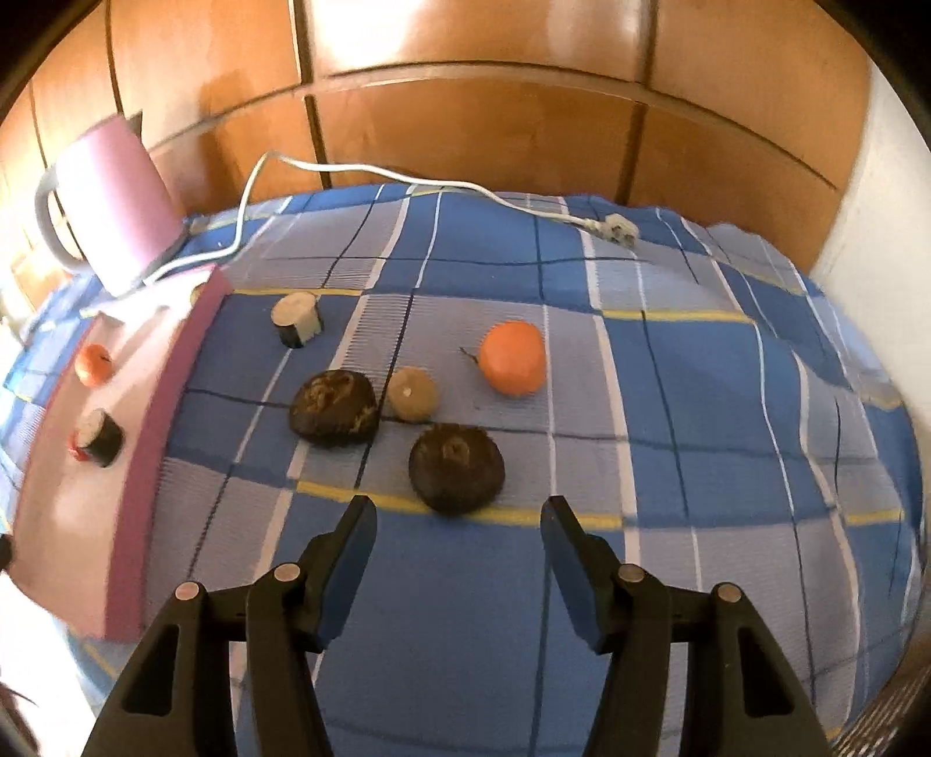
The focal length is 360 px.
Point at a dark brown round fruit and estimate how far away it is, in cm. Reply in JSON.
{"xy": [454, 463], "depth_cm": 15.2}
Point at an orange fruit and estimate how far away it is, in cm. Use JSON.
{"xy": [512, 353], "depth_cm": 17.6}
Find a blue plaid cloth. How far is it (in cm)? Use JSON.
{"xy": [713, 418], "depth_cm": 18.7}
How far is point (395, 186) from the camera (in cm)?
34.5
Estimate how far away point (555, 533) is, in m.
0.10
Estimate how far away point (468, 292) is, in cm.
25.2
